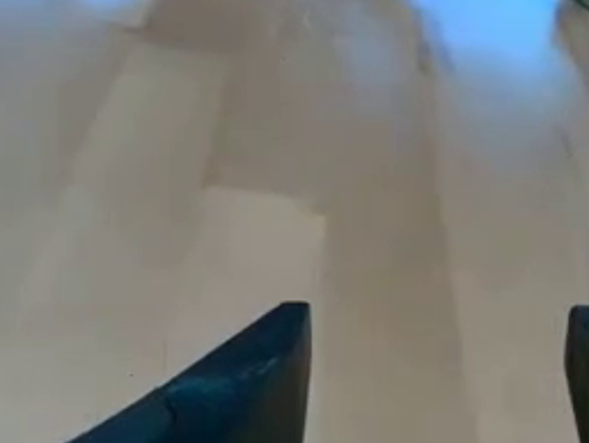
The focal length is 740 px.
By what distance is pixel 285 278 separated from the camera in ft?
0.830

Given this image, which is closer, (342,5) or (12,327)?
(12,327)

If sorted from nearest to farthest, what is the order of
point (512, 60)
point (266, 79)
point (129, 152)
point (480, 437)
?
point (480, 437) → point (129, 152) → point (266, 79) → point (512, 60)

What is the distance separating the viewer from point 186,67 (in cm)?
34.4

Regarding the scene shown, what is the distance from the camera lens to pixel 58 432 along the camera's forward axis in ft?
0.660

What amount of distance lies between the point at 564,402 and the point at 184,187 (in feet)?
0.503

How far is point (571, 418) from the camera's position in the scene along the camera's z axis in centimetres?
22.3

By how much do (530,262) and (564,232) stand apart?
2.7cm

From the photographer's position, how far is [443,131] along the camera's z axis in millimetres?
334

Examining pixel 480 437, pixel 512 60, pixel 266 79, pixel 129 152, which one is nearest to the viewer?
pixel 480 437

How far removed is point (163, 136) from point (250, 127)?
1.46 inches

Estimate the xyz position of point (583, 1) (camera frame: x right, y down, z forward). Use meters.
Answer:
(0.190, -0.144, 0.468)

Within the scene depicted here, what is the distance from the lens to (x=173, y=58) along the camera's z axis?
1.144 feet

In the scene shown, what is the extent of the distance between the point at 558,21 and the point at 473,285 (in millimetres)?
254

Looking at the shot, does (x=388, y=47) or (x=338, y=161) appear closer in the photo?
(x=338, y=161)

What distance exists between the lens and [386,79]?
0.363m

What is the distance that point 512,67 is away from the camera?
1.281 ft

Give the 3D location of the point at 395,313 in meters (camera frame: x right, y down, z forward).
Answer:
(0.034, 0.031, 0.247)

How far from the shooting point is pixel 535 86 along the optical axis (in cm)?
37.9

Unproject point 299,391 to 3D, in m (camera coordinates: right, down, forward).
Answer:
(0.001, 0.023, 0.100)

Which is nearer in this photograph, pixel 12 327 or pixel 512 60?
pixel 12 327

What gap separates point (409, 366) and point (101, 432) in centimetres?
17.3

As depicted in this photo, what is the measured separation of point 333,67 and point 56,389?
21.2 centimetres
